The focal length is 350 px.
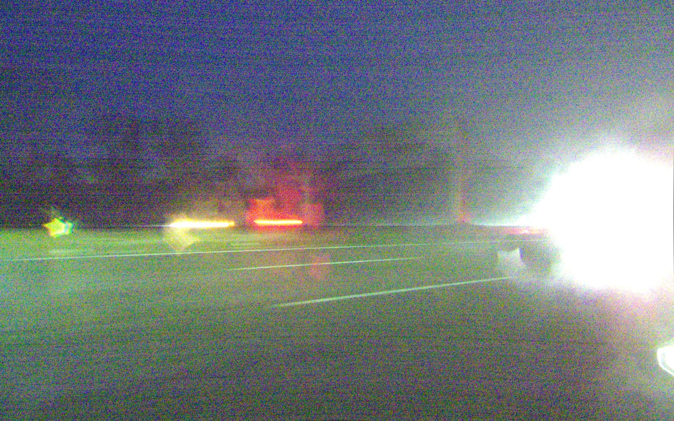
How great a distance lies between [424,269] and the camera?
8930 mm

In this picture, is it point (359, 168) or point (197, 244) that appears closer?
point (197, 244)

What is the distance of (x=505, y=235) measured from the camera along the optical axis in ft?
72.4

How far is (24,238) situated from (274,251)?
7448 millimetres

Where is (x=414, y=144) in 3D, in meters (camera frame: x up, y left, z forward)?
(5.22, -5.97, 27.47)

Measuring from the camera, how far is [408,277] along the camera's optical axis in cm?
785

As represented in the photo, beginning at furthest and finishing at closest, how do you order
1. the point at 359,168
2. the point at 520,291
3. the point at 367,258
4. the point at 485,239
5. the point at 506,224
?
the point at 359,168
the point at 506,224
the point at 485,239
the point at 367,258
the point at 520,291

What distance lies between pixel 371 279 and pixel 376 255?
389 centimetres

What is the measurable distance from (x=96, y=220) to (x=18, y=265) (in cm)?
324

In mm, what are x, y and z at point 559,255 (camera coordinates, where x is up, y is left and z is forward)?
(-1476, -8030, 12605)

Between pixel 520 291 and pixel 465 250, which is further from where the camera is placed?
pixel 465 250

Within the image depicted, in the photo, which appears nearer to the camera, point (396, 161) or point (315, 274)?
point (315, 274)

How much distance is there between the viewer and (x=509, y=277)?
815 cm

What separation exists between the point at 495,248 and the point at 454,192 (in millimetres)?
8540

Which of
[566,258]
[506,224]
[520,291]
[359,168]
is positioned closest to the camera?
[520,291]

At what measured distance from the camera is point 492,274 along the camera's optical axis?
861 centimetres

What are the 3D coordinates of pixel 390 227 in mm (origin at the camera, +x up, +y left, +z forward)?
(-733, -2599, 17607)

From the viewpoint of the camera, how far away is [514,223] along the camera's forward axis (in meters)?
23.3

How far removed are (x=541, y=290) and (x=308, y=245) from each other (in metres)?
9.18

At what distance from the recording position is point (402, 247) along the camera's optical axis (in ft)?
46.7

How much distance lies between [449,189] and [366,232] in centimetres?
838

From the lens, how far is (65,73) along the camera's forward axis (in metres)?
1.20

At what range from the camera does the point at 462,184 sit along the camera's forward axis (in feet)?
73.7
